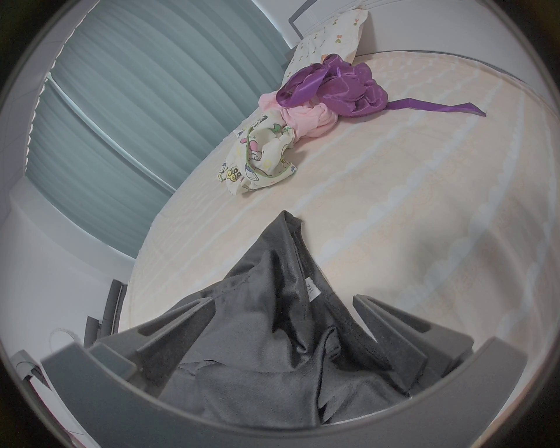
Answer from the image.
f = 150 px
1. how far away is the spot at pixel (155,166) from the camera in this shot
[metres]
1.21
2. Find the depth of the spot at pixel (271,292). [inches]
5
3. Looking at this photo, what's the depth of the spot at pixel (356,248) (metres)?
0.13
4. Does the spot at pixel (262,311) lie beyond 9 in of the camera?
no
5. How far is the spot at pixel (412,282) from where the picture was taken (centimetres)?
9
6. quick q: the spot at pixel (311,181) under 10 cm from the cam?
no
